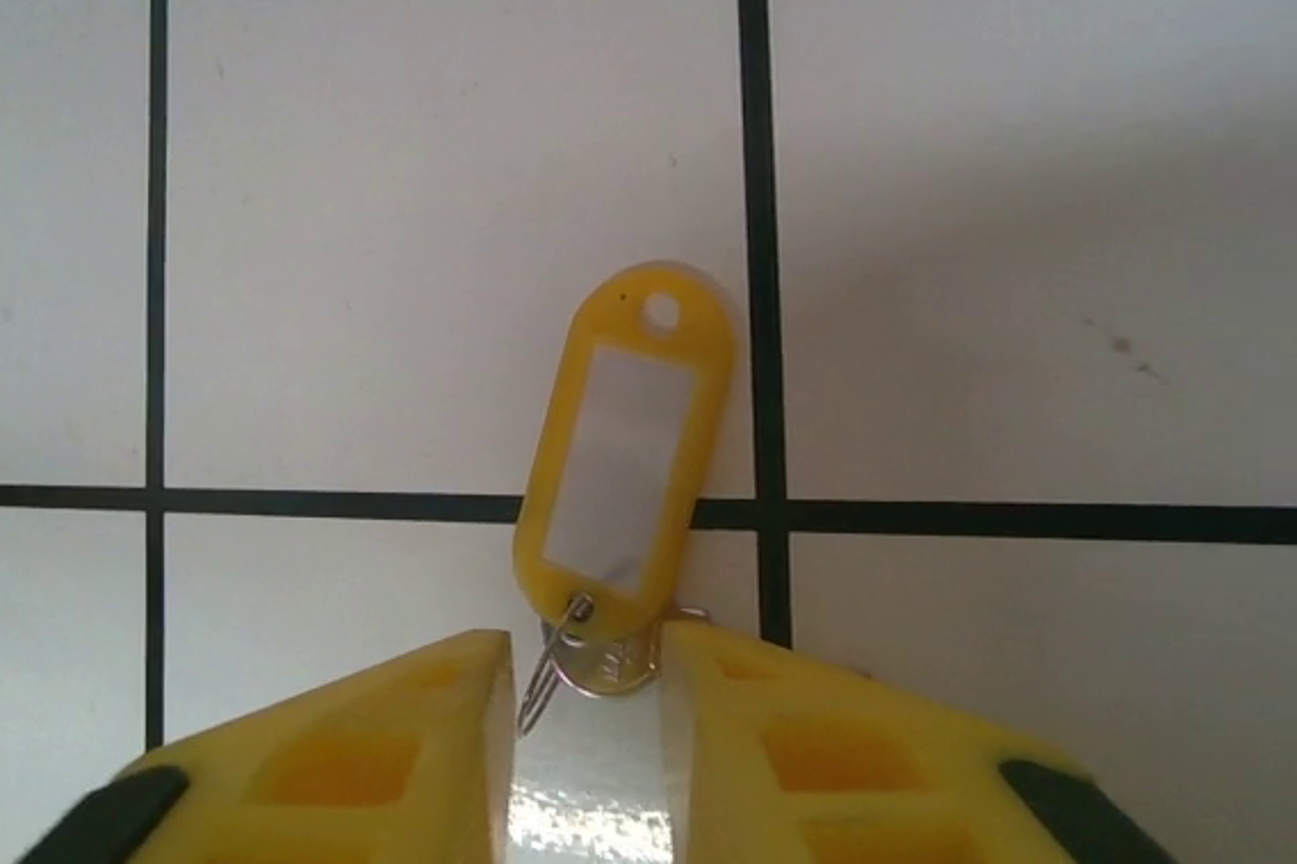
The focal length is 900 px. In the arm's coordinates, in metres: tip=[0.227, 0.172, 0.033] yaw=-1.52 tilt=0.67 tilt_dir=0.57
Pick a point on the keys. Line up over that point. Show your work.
Keys: at (621, 461)
Where the gripper would land: (650, 632)
Gap right in the image ~ -0.003 m
Gap up in the image ~ 0.022 m
Image right, in the arm's axes = (cos(yaw), sin(yaw)) = (cos(-1.52), sin(-1.52)) = (0.051, -0.999)
Image up, in the arm's axes = (-sin(yaw), cos(yaw)) = (0.999, 0.051)
Move = gap right * image right + gap up * image up = -0.003 * (0.051, -0.999) + 0.022 * (0.999, 0.051) = (0.022, 0.004) m
Target = tip + move = (0.227, 0.172) + (0.022, 0.004) = (0.249, 0.176) m
Length of the move = sqrt(0.022**2 + 0.004**2) = 0.022 m
Already lined up (within 0.02 m)? 0.022 >= 0.02, so no
